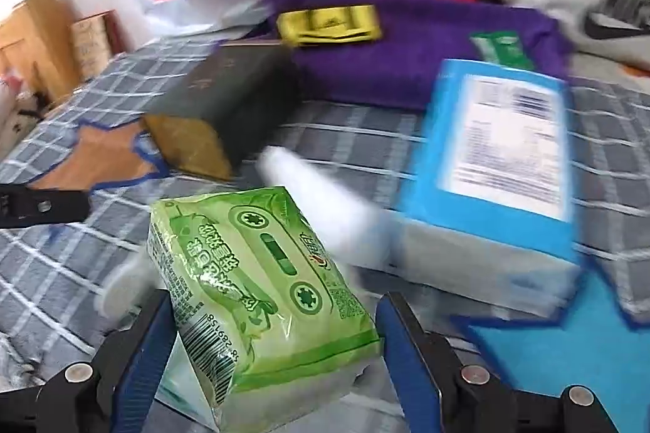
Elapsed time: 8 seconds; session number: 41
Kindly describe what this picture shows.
A gripper is positioned around a green plastic-wrapped package printed with a cassette design, above a plaid cloth on which several other packages and items are lying.
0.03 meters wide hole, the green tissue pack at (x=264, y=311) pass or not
No.
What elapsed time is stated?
8 seconds
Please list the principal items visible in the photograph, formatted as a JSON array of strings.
["green package with a cassette design", "blue package with a white label", "dark box with a yellowish-brown end", "purple fabric item", "small yellow packet", "small green packet", "plaid cloth with star shapes", "gripper jaws"]
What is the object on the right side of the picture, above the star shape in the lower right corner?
It is a blue package with a white printed label.
